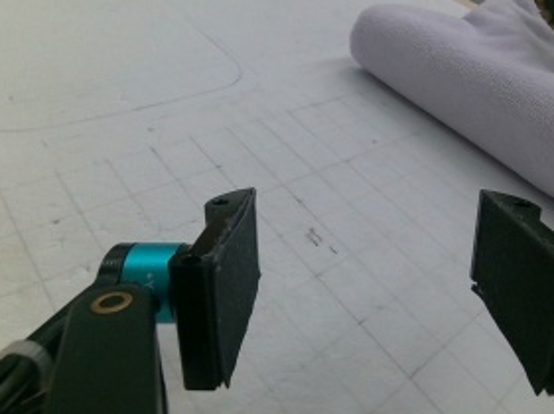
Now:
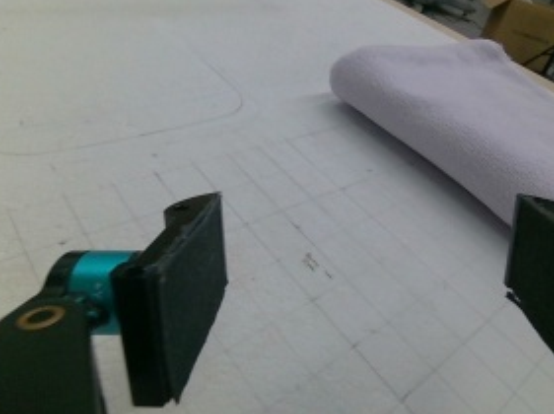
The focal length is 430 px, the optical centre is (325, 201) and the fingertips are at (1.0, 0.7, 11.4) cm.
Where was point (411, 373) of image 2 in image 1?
[419, 350]
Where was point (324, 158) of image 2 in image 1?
[327, 130]
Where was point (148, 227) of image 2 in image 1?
[146, 204]
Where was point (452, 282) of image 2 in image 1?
[462, 256]
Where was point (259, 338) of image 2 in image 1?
[261, 316]
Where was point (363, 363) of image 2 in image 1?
[370, 340]
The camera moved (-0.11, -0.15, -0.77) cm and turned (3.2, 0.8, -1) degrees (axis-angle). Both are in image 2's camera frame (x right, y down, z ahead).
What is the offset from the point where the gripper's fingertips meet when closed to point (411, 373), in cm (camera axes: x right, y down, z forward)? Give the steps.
Match in image 1: (419, 350)
Lens distortion: small
Without the rotation = (419, 350) rotated by (-3.2, -0.8, 1) degrees = (412, 379)
Parallax in y = 379 - 373 = 6 px, too small to triangulate
Depth: about 15.4 cm
Right of the camera = (x - centre x) * depth / focal length = (411 - 325) * 15.4 / 430 = 3.1 cm
Down from the camera = (y - centre y) * depth / focal length = (373 - 201) * 15.4 / 430 = 6.2 cm
From the fingertips = (right, down, depth) - fingertips = (3.1, 6.2, 15.4) - (1.0, 0.7, 11.4) = (2.1, 5.5, 4.0) cm
Between the fingers? no
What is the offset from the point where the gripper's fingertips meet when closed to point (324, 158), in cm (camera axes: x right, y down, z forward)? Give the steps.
Match in image 1: (327, 130)
Lens distortion: small
Without the rotation = (327, 130) rotated by (-3.2, -0.8, 1) degrees = (322, 154)
Parallax in y = 154 - 158 = -4 px, too small to triangulate
Depth: about 24.6 cm
Right of the camera = (x - centre x) * depth / focal length = (324 - 325) * 24.6 / 430 = -0.1 cm
Down from the camera = (y - centre y) * depth / focal length = (158 - 201) * 24.6 / 430 = -2.5 cm
From the fingertips = (right, down, depth) - fingertips = (-0.1, -2.5, 24.6) - (1.0, 0.7, 11.4) = (-1.1, -3.2, 13.2) cm
Between the fingers? no
